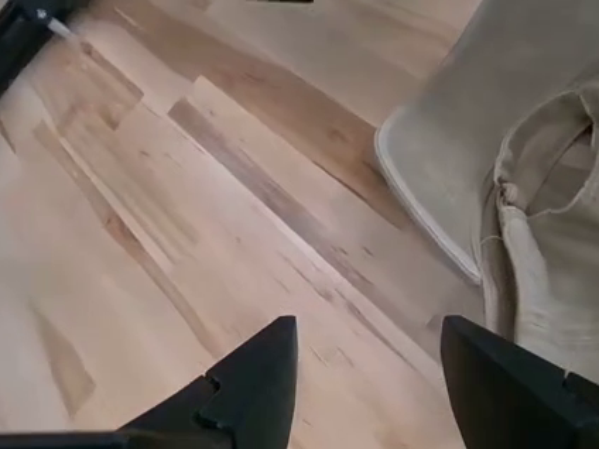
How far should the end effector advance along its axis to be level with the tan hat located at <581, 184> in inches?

Looks like 5.5 inches.

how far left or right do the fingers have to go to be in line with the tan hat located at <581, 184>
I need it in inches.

For the tan hat located at <581, 184>: 4.7 inches right.

